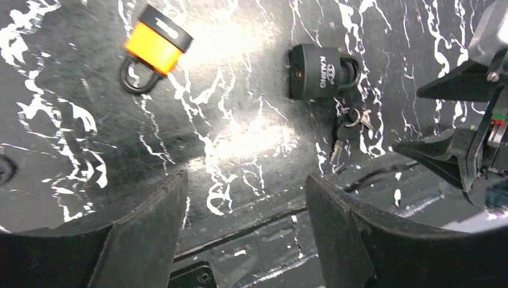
If the black padlock at pixel (x=320, y=72) were nudged slightly to the right from the camera's view, would the black padlock at pixel (x=320, y=72) and the orange padlock at pixel (x=152, y=45) end up further apart or closer together?
further apart

If a finger tracing straight across the picture must touch the orange padlock at pixel (x=152, y=45) before the black padlock at pixel (x=320, y=72), does it start from the left or right?
left

